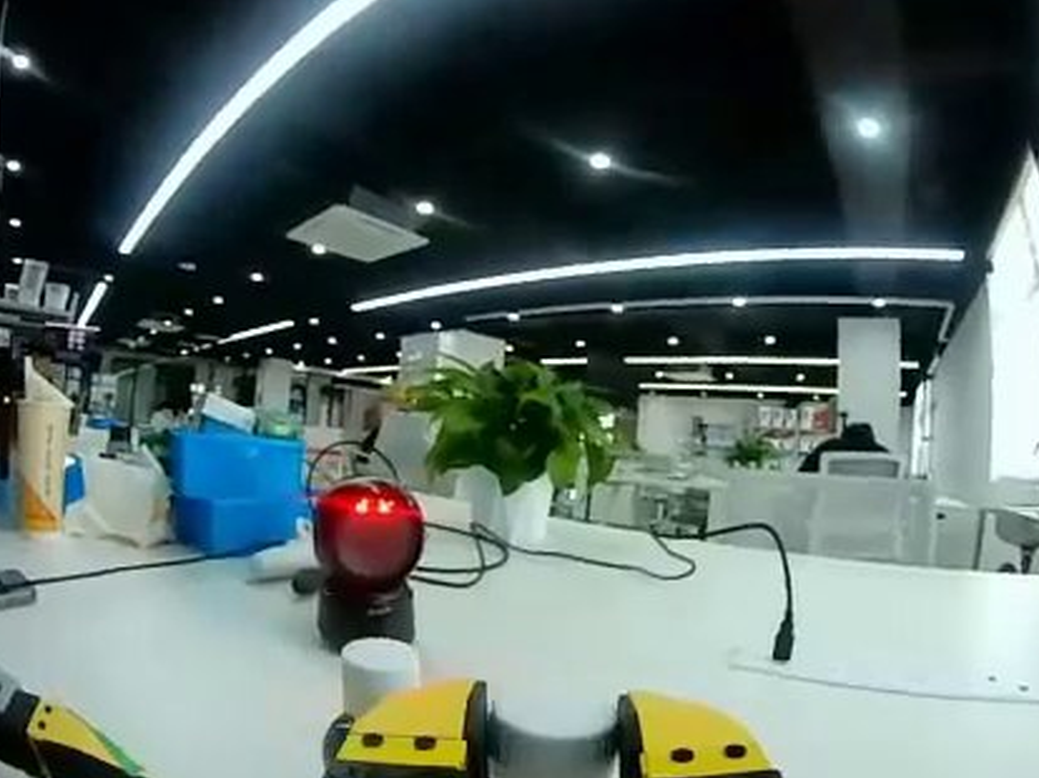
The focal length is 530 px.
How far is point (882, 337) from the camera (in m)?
4.64
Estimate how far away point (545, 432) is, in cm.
82.1
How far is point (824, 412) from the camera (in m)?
4.75
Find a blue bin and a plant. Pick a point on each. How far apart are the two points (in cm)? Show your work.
Blue bin: pixel (214, 463), depth ≈ 52.0 cm
Plant: pixel (515, 420), depth ≈ 81.8 cm
Difference across the image ≈ 33.7 cm
Depth difference = 81.8 - 52.0 = 29.8 cm
Straight-line distance = √(difference across the image² + depth difference²) = √(33.7² + 29.8²) = 45.0 cm
